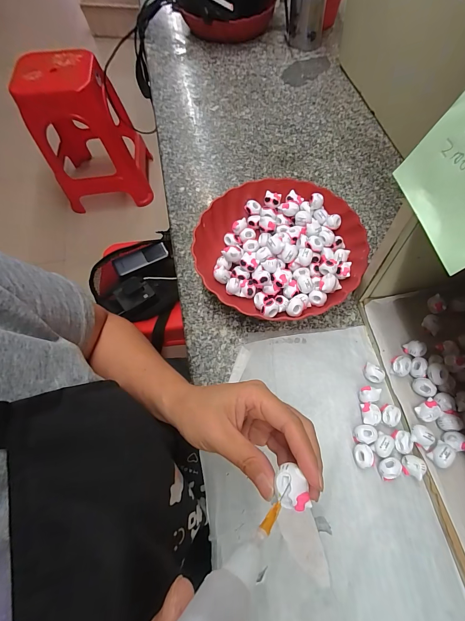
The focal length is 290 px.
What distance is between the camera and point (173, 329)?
0.708m

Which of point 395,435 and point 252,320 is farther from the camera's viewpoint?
point 252,320

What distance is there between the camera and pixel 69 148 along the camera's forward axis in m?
1.807

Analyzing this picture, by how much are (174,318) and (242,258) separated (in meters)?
0.345

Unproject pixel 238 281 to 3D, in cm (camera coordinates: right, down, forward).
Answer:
(1.6, -3.7, 41.6)

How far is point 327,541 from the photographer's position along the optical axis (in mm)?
270

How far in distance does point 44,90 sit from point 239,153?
115.8 cm

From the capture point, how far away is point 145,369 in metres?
0.279

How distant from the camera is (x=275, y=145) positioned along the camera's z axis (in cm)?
58.4

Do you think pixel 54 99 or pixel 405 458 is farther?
pixel 54 99

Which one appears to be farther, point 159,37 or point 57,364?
point 159,37

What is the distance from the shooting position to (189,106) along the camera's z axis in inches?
26.56

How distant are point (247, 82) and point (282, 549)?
87.9 cm

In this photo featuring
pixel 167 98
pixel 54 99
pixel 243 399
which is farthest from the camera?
pixel 54 99

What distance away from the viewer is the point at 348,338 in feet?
1.222

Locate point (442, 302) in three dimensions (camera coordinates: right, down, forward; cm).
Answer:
(28.2, -0.9, 34.3)

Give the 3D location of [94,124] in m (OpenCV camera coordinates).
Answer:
(-0.565, -0.785, 1.404)

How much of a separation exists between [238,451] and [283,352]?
0.663ft

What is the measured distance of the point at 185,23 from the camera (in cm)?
84.8

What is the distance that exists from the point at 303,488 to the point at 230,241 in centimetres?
36.5

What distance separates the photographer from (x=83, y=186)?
1602 mm

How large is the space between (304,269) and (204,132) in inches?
15.94

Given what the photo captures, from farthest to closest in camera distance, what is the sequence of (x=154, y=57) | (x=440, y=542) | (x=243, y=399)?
(x=154, y=57) → (x=440, y=542) → (x=243, y=399)
